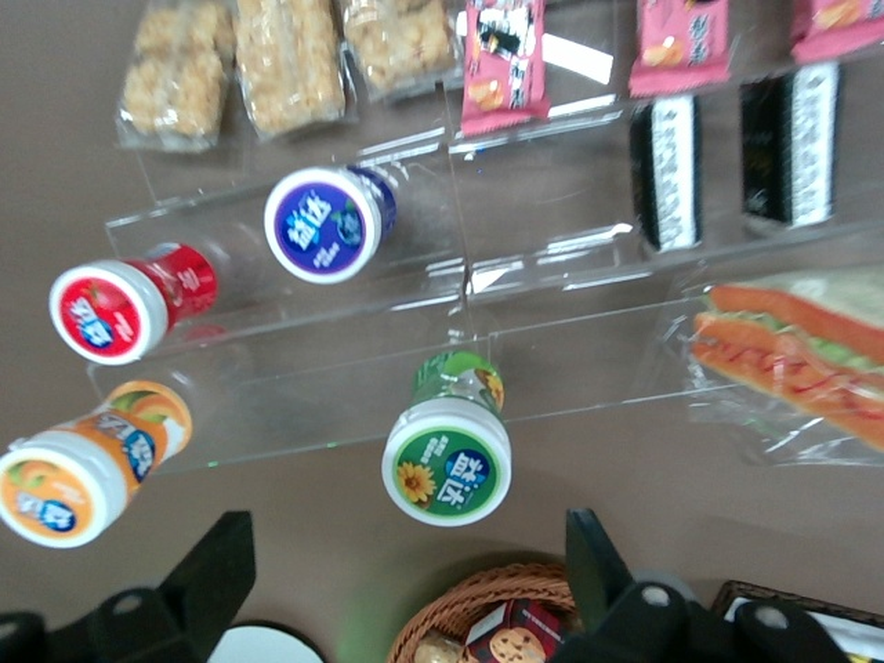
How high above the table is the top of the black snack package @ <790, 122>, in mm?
Around 143 mm.
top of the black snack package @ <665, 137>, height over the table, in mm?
Around 141 mm.
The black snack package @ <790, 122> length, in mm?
Around 72 mm.
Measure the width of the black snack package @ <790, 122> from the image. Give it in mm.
Around 45 mm.
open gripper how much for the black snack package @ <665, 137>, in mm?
Around 33 mm.
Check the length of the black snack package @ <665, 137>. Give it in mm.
Around 73 mm.
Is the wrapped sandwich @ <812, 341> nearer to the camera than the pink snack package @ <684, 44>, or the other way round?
The wrapped sandwich.
